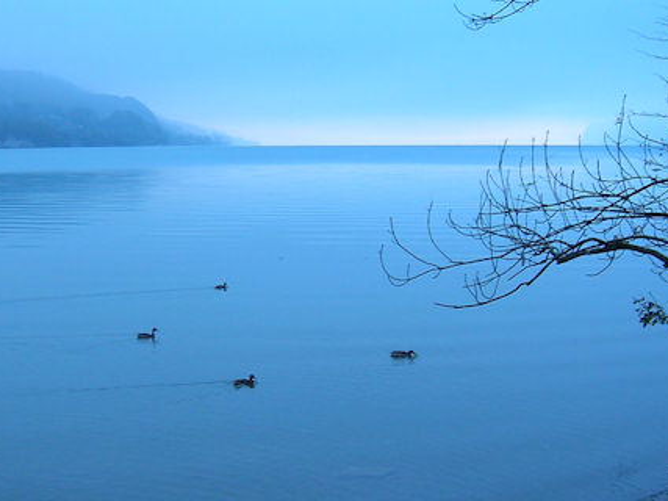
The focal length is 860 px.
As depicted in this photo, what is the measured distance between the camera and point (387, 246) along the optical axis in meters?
32.8

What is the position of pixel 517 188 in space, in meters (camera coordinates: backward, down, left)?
(-61.32, -4.31, -12.69)

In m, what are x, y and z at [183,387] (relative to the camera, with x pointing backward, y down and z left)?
(-14.45, 2.33, 2.56)

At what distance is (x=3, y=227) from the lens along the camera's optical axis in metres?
38.4

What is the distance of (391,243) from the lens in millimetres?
33517

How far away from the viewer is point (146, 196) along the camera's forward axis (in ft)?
198

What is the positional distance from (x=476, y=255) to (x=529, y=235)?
2197cm

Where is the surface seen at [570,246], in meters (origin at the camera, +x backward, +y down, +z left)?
(-6.41, -0.03, -1.70)

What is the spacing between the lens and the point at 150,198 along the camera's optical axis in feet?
192

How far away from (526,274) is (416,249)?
6.10 metres

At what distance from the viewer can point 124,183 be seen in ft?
254

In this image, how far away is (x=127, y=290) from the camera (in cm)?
2322

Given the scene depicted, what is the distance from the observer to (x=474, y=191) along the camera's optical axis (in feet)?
204

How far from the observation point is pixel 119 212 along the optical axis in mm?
47262
